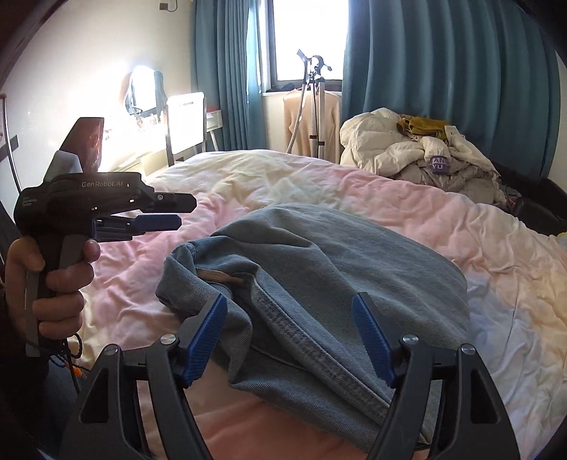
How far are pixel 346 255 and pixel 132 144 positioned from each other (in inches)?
54.55

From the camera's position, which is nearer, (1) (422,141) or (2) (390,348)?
(2) (390,348)

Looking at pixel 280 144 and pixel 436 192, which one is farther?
pixel 280 144

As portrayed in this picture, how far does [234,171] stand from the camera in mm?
525

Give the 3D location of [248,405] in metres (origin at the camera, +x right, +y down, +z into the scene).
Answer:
(-0.039, 0.164, 0.163)

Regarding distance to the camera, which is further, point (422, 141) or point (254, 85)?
point (254, 85)

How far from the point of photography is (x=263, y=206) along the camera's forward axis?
1.393ft

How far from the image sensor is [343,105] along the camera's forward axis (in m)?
1.201

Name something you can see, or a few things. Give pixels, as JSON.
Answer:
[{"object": "window", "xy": [308, 36]}, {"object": "mirror", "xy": [142, 89]}]

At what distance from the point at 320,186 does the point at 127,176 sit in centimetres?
41.0

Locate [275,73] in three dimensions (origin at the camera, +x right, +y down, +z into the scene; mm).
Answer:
(-106, -1339, 1398)

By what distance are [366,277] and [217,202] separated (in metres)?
0.341

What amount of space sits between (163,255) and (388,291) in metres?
0.322

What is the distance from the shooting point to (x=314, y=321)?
152 millimetres

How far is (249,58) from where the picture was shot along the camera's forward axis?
1194 millimetres

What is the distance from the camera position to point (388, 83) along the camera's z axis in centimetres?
100.8

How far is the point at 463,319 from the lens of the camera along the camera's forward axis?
0.167 metres

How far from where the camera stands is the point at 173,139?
1.023m
